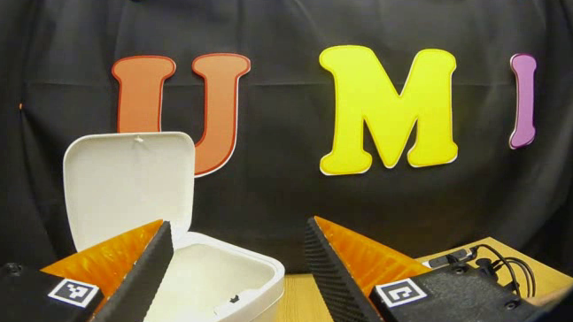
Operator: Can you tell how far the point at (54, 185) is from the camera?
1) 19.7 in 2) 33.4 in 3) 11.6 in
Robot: 1) 19.7 in
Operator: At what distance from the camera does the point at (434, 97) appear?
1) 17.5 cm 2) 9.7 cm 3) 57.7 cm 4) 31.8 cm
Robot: 3) 57.7 cm
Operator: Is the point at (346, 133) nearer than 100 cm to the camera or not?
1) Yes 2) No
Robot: 1) Yes
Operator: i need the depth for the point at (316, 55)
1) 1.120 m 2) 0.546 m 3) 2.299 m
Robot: 2) 0.546 m
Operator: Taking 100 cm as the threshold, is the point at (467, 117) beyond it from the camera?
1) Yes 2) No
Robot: 2) No
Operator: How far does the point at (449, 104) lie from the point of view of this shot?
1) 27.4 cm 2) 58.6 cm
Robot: 2) 58.6 cm
